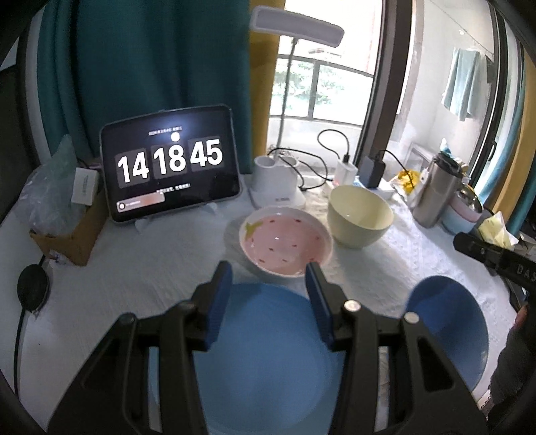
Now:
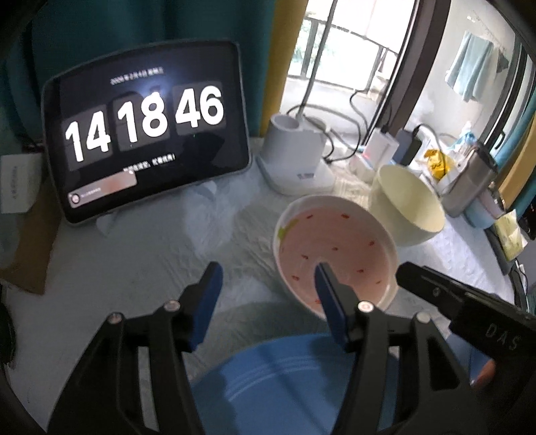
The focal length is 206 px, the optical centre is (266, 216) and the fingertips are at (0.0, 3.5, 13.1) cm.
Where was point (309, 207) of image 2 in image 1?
[271, 214]
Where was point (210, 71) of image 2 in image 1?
[212, 129]
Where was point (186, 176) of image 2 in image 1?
[196, 198]
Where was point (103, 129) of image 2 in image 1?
[144, 163]
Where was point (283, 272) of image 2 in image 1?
[251, 256]
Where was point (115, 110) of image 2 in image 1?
[152, 152]
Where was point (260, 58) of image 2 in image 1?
[246, 117]
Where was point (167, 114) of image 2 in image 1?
[185, 157]
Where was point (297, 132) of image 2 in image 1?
[273, 168]
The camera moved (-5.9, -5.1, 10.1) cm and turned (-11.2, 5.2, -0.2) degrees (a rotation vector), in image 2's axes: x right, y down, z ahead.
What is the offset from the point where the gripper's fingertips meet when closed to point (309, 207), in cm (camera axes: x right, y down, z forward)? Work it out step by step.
Same point in image 1: (271, 214)
Lens distortion: small
Corrected for the turn = (271, 214) rotated by (11.2, -5.2, 0.2) degrees = (252, 173)
Parallax in x = 252 - 309 = -57 px
Pixels from centre = 252 - 266 = -14 px
Depth = (focal length * move right - pixels from centre * move ahead) / parallax = (206 * (-5.9) - (-14) * 10.1) / (-57) = (-1215.4 - (-141.4)) / (-57) = -1074 / (-57) = 18.8 cm
Right of the camera = (x - centre x) * depth / focal length = (309 - 266) * 18.8 / 206 = 3.9 cm
Down from the camera = (y - centre y) * depth / focal length = (207 - 216) * 18.8 / 206 = -0.8 cm
From the fingertips = (right, down, depth) - fingertips = (3.9, -0.8, 18.8) - (0.0, 3.5, 13.1) = (3.9, -4.3, 5.7) cm
Between the fingers? no
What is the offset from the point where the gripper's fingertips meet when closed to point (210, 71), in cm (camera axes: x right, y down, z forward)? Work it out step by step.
Same point in image 1: (212, 129)
Lens distortion: too large to triangulate
Depth ~ 18.4 cm
Right of the camera ~ -6.3 cm
Down from the camera ~ -16.3 cm
From the fingertips = (right, down, depth) - fingertips = (-6.3, -16.3, 18.4) - (0.0, 3.5, 13.1) = (-6.3, -19.8, 5.3) cm
Between the fingers? no
